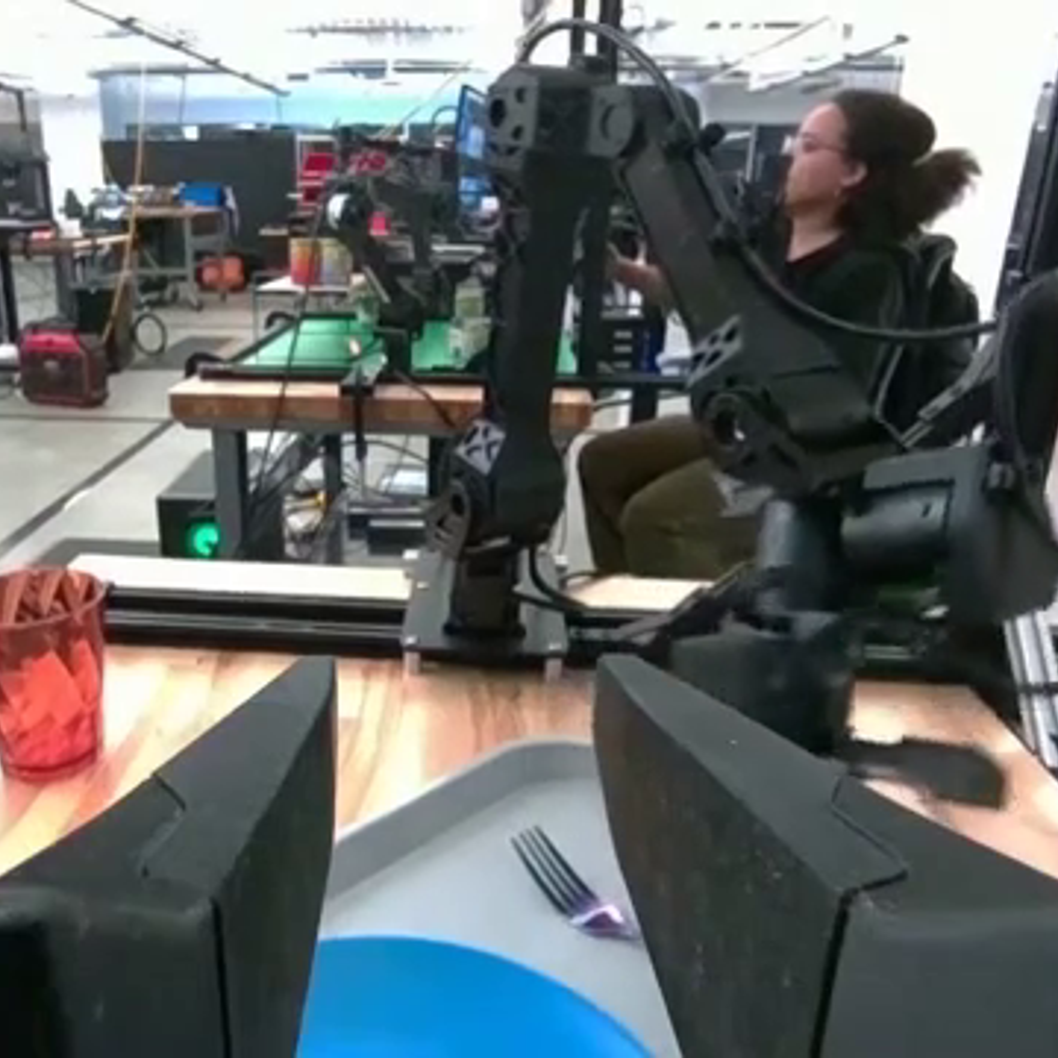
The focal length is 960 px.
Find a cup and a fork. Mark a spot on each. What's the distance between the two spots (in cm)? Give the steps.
Cup: at (27, 615), depth ≈ 61.5 cm
Fork: at (592, 912), depth ≈ 48.5 cm
Offset in the image plane ≈ 36.6 cm
Depth offset = 61.5 - 48.5 = 13.0 cm
Distance = √(offset in the image plane² + depth offset²) = √(36.6² + 13.0²) = 38.8 cm
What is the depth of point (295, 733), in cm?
8.3
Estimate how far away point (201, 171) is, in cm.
557.0
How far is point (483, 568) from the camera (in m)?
0.747
